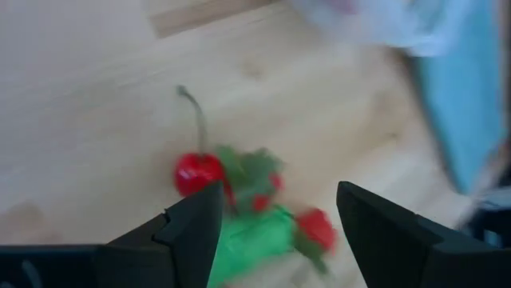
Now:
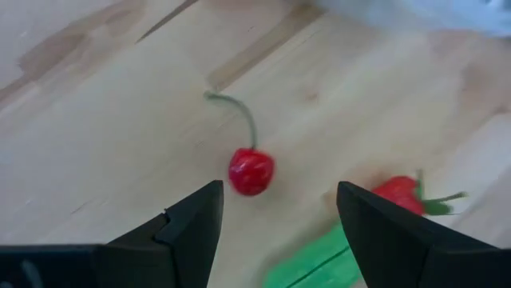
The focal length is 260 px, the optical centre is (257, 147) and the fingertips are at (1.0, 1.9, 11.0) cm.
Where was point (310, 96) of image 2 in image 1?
[252, 72]
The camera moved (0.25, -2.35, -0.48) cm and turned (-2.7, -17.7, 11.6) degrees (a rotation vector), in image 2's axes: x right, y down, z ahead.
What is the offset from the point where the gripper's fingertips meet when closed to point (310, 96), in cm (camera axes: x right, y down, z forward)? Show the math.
In image 1: (252, 72)
Lens distortion: small
With the camera's turn undone = (252, 72) rotated by (2.7, 17.7, -11.6) degrees = (317, 50)
Disparity in y = 50 − 96 = -46 px
Pixels from centre = 50 − 147 = -97 px
Depth = (focal length × move down − pixels from centre × move ahead) / disparity = (260 × (-2.35) − (-97) × (-0.48)) / (-46) = (-611 − 46.56) / (-46) = -657.56 / (-46) = 14.3 cm
Right of the camera = (x − centre x) × depth / focal length = (310 − 257) × 14.3 / 260 = 2.9 cm
Down from the camera = (y − centre y) × depth / focal length = (96 − 147) × 14.3 / 260 = -2.8 cm
Offset = (right, down, depth) − fingertips = (2.9, -2.8, 14.3) − (1.0, 1.9, 11.0) = (1.9, -4.7, 3.3) cm
Between the fingers? no
